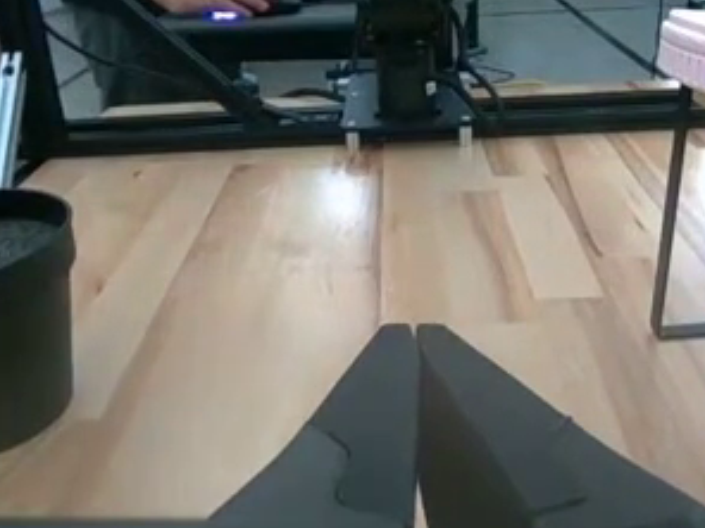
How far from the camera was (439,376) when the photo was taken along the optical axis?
0.089 metres

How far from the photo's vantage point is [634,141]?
2.319ft

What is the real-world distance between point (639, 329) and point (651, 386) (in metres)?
0.054

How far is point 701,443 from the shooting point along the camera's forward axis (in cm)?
34.9

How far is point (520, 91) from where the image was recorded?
839mm

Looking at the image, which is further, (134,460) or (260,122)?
(260,122)

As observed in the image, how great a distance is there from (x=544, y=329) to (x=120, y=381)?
0.774ft

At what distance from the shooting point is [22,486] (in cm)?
35.4

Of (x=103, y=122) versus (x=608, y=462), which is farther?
(x=103, y=122)

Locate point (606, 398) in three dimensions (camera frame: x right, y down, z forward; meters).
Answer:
(0.124, 0.065, 0.383)

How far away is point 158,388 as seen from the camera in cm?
41.3

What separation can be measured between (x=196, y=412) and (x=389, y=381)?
1.066 feet

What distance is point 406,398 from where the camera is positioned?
0.269 ft

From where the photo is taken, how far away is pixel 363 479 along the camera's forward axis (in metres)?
0.065

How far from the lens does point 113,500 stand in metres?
0.342

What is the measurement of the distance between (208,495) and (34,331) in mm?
112

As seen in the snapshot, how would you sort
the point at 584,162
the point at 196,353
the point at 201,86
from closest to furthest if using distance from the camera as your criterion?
the point at 196,353, the point at 584,162, the point at 201,86

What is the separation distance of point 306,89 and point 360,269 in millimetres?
441

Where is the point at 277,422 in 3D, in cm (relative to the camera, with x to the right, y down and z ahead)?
(-3.7, 7.7, 38.2)

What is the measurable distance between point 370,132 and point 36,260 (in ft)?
1.426

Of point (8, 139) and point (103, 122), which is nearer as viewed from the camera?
point (8, 139)

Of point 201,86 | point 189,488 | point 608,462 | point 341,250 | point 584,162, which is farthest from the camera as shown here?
point 201,86

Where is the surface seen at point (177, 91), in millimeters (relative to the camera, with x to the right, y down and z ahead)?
(-195, -192, 850)
